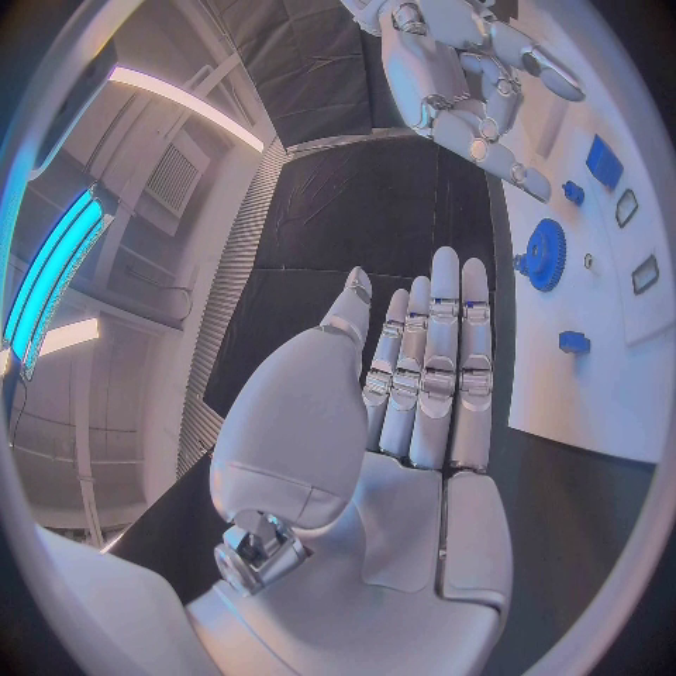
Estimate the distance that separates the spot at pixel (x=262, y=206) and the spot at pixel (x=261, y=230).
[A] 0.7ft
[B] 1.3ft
[A]
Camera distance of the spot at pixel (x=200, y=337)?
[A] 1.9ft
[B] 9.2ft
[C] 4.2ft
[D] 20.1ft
[C]
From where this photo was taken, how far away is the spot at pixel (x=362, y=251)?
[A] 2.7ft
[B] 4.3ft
[A]
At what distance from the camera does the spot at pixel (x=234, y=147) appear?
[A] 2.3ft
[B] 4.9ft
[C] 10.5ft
[B]
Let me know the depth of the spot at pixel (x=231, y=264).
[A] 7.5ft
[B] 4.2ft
[B]
